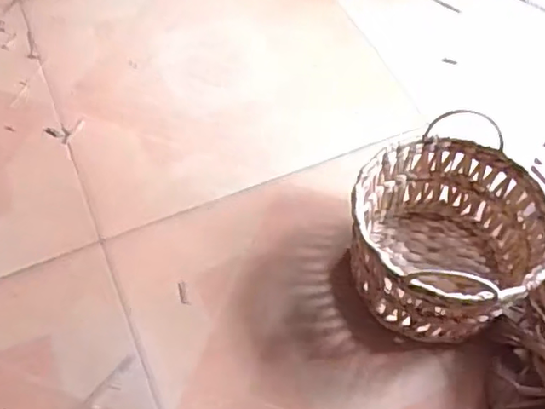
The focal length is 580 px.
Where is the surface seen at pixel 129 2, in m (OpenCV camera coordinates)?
(-0.285, -0.402, 1.185)

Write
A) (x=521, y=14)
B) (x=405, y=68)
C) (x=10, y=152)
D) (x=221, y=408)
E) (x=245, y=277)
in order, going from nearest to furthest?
(x=221, y=408)
(x=245, y=277)
(x=10, y=152)
(x=405, y=68)
(x=521, y=14)

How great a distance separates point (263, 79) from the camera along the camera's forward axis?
1075 mm

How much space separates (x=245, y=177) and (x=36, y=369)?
414 mm

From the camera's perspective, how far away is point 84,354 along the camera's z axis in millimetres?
797

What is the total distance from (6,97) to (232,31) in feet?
1.390

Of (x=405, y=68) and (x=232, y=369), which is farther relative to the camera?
(x=405, y=68)

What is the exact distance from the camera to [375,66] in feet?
3.597

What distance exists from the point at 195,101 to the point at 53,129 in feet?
0.806

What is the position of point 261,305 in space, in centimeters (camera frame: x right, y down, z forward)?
(-1.6, 14.7, 85.4)

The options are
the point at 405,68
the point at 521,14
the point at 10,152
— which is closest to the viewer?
the point at 10,152

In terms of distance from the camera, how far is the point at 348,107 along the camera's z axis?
105.5cm

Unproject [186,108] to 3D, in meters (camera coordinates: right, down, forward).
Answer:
(-0.152, -0.169, 1.045)

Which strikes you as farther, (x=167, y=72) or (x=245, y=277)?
(x=167, y=72)

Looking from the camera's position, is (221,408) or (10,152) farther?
(10,152)

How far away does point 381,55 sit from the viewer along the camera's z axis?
110.7 cm

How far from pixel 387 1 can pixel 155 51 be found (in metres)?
0.489

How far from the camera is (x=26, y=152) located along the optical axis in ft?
3.287

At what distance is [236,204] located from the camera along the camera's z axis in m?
0.948

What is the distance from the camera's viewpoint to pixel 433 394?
2.516 ft

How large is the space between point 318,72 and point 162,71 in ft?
0.947

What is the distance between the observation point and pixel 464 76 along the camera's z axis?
3.598ft

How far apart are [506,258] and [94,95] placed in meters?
0.753
